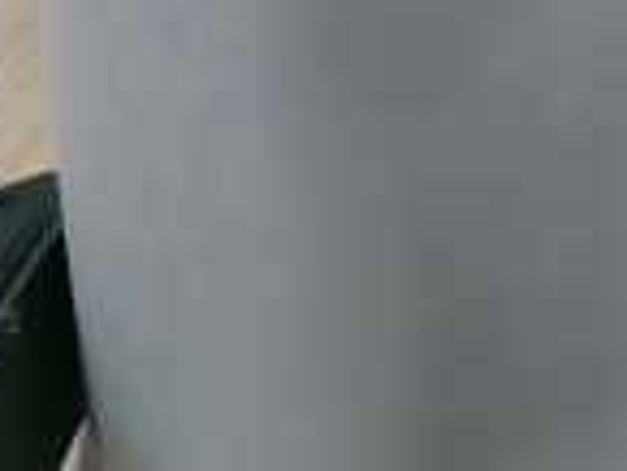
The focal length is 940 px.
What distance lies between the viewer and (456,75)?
0.164 feet

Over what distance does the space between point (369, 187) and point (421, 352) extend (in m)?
0.012

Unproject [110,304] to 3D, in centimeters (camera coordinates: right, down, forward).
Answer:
(-1.5, 0.5, 7.0)

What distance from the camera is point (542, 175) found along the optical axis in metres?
0.052

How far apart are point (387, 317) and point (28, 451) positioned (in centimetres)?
3.3

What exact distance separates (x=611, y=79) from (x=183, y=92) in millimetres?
25

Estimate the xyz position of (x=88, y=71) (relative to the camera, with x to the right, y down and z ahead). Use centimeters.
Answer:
(-1.5, -1.1, 6.3)

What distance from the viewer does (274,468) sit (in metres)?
0.066

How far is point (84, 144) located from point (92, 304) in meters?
0.013

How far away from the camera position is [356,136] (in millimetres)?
53

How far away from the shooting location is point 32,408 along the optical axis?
0.075 metres

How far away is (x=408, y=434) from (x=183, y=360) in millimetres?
16

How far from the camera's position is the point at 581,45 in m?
0.048

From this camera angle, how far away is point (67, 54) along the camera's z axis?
0.065m

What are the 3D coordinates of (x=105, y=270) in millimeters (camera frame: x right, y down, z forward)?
(-15, 2, 69)

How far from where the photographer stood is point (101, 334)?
73 mm

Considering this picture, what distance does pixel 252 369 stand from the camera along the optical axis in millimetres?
63
